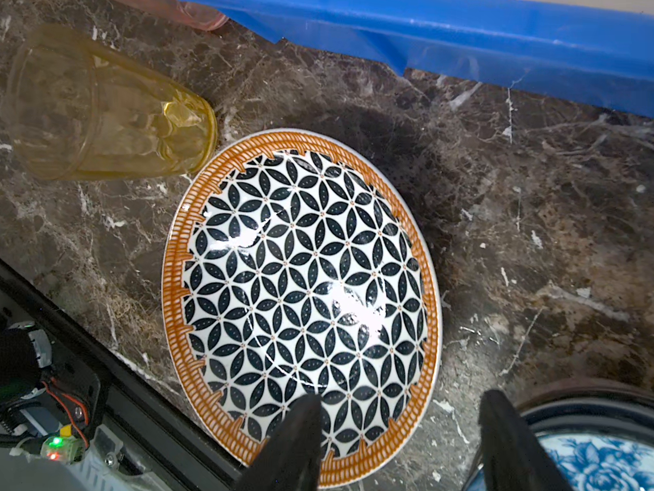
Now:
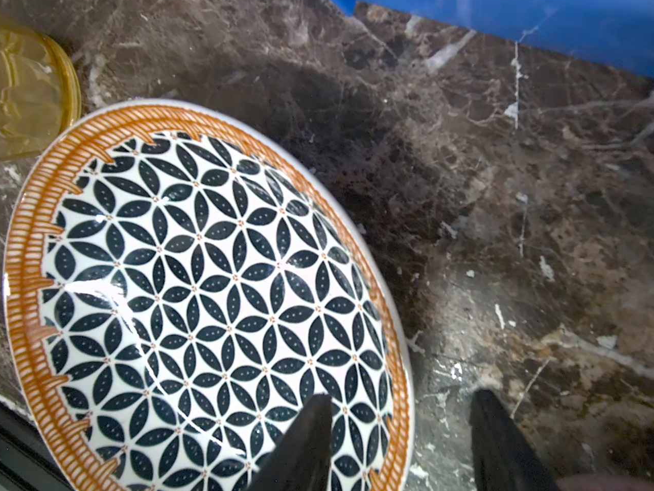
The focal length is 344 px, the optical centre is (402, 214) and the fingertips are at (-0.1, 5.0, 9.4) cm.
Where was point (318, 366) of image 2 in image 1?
[372, 318]
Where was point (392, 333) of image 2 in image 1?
[429, 279]
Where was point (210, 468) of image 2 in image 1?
[287, 404]
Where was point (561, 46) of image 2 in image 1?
[537, 89]
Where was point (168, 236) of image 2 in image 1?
[270, 225]
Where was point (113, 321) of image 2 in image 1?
[225, 289]
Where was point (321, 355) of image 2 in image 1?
[375, 310]
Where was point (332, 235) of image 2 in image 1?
[387, 214]
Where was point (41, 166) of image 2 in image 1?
[202, 173]
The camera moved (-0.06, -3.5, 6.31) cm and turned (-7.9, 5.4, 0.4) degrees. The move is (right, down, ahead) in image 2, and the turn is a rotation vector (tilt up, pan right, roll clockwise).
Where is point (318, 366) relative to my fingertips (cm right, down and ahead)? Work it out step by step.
Same point in image 1: (372, 318)
Lens distortion: small
Without the rotation = (372, 318) rotated by (7.9, -5.4, -0.4) degrees = (341, 269)
Parallax in y = 269 - 366 = -97 px
Pixels from centre = 269 - 214 = 55 px
Depth = (focal length * move down - pixels from centre * move ahead) / parallax = (344 * (-3.5) - 55 * 6.31) / (-97) = (-1204 - 347.05) / (-97) = -1551.05 / (-97) = 16.0 cm
Right of the camera ≈ -3.9 cm
Down from the camera ≈ 6.6 cm
From the fingertips = (right, down, depth) - fingertips = (-3.9, 6.6, 16.0) - (-0.1, 5.0, 9.4) = (-3.8, 1.6, 6.6) cm
Between the fingers? no
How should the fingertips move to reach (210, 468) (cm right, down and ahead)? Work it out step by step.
Same point in image 1: (287, 404)
Lens distortion: small
Without the rotation = (287, 404) rotated by (7.9, -5.4, -0.4) degrees = (260, 352)
Parallax in y = 352 - 468 = -116 px
Pixels from centre = 352 - 214 = 138 px
Depth = (focal length * move down - pixels from centre * move ahead) / parallax = (344 * (-3.5) - 138 * 6.31) / (-116) = (-1204 - 870.78) / (-116) = -2074.78 / (-116) = 17.9 cm
Right of the camera ≈ -10.1 cm
Down from the camera ≈ 12.5 cm
From the fingertips = (right, down, depth) - fingertips = (-10.1, 12.5, 17.9) - (-0.1, 5.0, 9.4) = (-10.0, 7.5, 8.5) cm
Between the fingers? no
